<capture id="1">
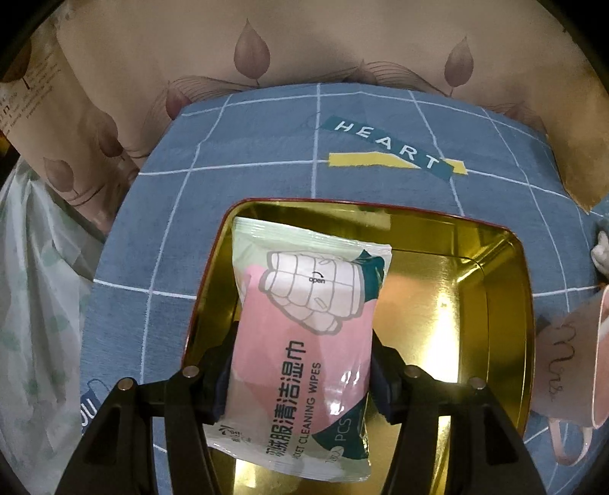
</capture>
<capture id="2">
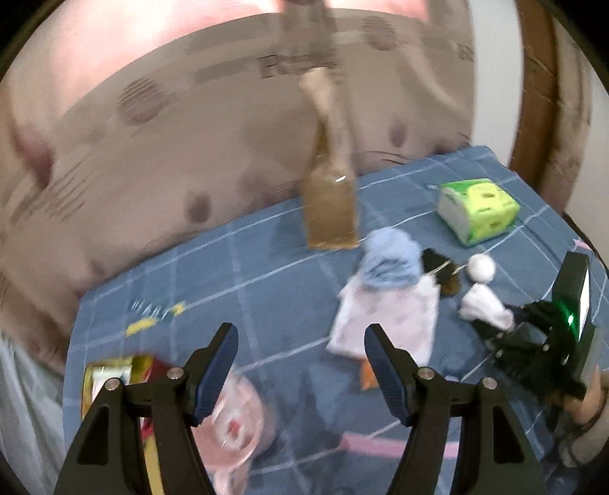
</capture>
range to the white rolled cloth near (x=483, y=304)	20.9 centimeters
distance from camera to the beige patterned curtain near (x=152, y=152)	29.6 centimeters
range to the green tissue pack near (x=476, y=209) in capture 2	26.1 centimeters
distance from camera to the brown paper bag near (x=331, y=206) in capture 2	29.2 centimeters
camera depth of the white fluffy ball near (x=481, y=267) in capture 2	24.0 centimeters
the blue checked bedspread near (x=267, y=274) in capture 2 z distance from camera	34.1 centimeters
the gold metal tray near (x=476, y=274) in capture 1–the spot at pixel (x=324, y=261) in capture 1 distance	11.3 centimeters
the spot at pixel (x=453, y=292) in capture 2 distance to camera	25.1 centimeters
